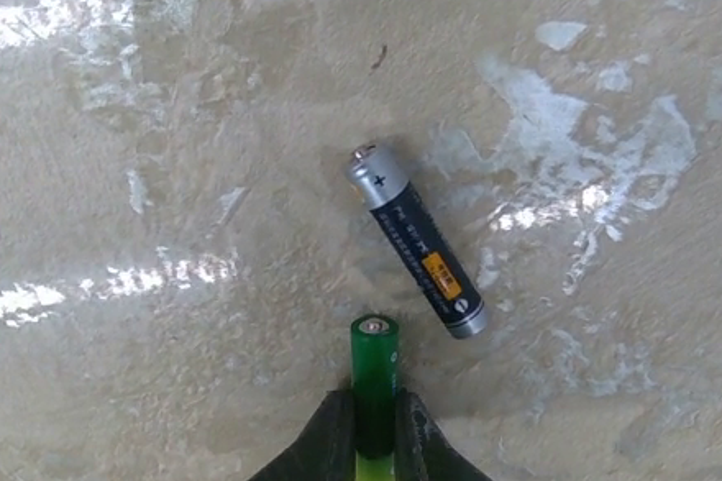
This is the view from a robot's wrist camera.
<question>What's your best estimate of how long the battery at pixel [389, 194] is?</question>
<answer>4.4 cm</answer>
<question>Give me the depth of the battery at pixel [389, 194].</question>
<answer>11.9 cm</answer>
